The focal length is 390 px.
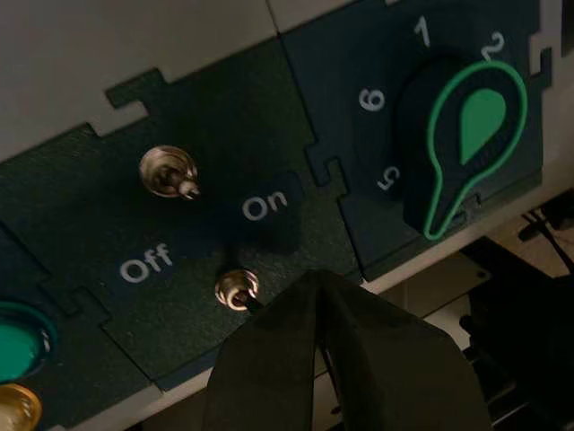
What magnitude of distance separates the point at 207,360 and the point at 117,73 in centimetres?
11.6

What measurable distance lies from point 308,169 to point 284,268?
0.139ft

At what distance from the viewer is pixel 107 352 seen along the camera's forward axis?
14.7cm

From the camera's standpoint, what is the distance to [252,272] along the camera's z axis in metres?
0.153

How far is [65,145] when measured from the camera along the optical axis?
0.114 metres

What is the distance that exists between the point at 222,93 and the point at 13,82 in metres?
0.056

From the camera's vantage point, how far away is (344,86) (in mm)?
134

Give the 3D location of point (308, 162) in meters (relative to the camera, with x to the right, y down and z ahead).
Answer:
(0.008, -0.019, 0.141)

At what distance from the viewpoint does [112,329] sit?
14.4 centimetres

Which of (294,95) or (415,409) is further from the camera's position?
(294,95)

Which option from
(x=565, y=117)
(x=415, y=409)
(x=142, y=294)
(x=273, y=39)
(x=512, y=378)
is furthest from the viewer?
(x=512, y=378)

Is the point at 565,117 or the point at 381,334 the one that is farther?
the point at 565,117

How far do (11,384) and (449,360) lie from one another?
0.484 feet

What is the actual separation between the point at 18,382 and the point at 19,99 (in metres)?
0.101

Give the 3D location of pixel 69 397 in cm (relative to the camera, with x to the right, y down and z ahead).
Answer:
(-8.4, 7.0, 15.0)

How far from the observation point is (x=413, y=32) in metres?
0.133

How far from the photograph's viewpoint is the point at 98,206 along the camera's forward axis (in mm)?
124

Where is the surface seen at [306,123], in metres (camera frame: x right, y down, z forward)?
(0.007, -0.032, 0.135)

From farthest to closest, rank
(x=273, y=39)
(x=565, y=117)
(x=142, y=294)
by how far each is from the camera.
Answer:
(x=565, y=117) > (x=142, y=294) > (x=273, y=39)

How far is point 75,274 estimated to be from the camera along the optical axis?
0.130 metres

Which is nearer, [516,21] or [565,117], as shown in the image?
[516,21]

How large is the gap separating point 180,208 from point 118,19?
0.058m

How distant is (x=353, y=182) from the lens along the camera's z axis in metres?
0.151
